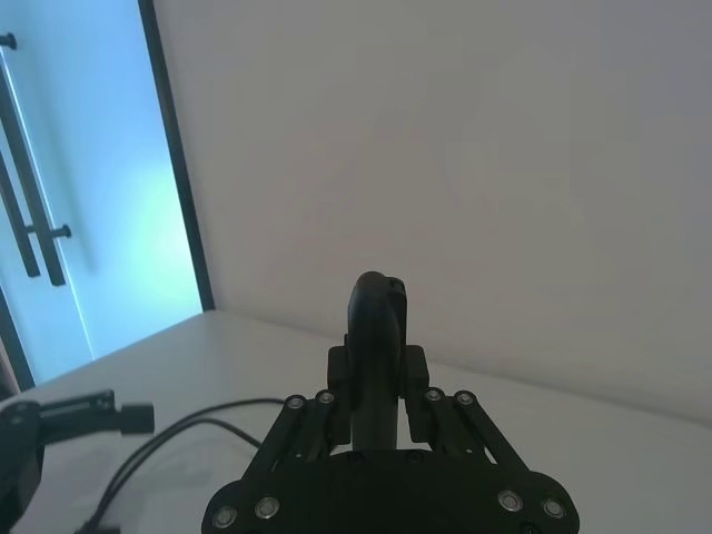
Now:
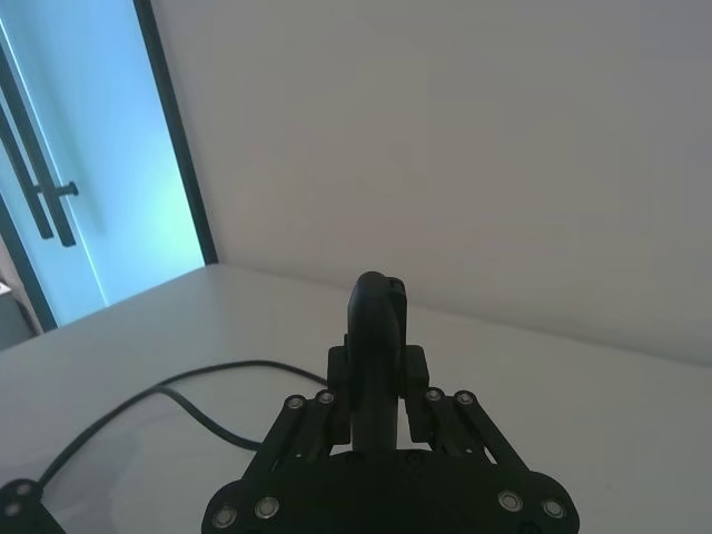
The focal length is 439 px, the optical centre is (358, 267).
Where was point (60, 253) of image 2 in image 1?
[47, 293]
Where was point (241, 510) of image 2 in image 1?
on the gripper
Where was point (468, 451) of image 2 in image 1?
on the gripper
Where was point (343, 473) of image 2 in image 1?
on the gripper
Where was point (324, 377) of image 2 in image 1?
hidden
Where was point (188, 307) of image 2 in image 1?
[194, 348]
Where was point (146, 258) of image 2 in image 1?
[137, 299]
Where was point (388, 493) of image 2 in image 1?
on the gripper
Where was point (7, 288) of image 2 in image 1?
out of view
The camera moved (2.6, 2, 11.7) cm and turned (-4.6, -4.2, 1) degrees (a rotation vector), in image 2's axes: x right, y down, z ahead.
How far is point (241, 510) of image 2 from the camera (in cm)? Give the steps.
In image 1: it moves with the camera, so can't triangulate
Estimated depth ≈ 9.9 cm
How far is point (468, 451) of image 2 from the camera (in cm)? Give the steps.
In image 1: it moves with the camera, so can't triangulate
Estimated depth ≈ 12.8 cm
